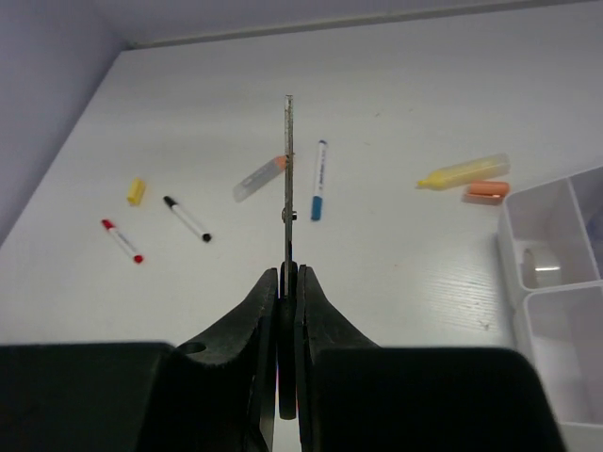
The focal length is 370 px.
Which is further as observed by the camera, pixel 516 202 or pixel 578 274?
pixel 516 202

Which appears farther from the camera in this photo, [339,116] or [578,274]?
[339,116]

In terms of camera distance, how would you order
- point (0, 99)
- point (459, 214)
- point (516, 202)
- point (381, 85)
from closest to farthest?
1. point (516, 202)
2. point (459, 214)
3. point (381, 85)
4. point (0, 99)

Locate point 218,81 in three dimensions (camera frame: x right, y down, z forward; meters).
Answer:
(-0.156, -0.269, 0.677)

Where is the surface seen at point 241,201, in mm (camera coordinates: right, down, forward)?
(-88, -40, 533)

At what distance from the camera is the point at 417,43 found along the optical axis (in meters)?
0.552

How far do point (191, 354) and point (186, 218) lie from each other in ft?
1.667

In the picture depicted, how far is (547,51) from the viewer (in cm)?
47.1

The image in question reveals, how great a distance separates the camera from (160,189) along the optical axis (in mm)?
600

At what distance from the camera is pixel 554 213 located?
33.6cm

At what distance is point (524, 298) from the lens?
300mm

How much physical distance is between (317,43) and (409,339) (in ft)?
1.651

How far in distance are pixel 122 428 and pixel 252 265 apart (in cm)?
45.5

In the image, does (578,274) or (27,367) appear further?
(578,274)

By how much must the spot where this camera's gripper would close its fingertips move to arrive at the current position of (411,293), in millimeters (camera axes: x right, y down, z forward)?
(121, 50, 250)

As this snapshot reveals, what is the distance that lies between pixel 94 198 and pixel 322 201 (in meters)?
0.425

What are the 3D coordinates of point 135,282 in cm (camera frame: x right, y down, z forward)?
(-24.3, 7.7, 53.5)

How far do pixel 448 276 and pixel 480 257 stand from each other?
3.8cm

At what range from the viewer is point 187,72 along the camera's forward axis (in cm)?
72.3

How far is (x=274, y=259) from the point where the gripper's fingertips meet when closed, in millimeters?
327

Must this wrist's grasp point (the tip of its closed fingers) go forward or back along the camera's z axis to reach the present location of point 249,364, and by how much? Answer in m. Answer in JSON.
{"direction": "back", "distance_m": 0.088}

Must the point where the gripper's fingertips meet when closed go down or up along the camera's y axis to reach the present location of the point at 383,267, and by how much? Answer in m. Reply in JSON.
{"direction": "down", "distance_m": 0.025}

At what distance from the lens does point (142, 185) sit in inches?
23.98

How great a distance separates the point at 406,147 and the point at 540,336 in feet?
0.862

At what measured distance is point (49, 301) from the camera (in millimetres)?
577

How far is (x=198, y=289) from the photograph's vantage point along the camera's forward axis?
19.41 inches

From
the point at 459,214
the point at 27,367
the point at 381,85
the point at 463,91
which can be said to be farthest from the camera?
the point at 381,85
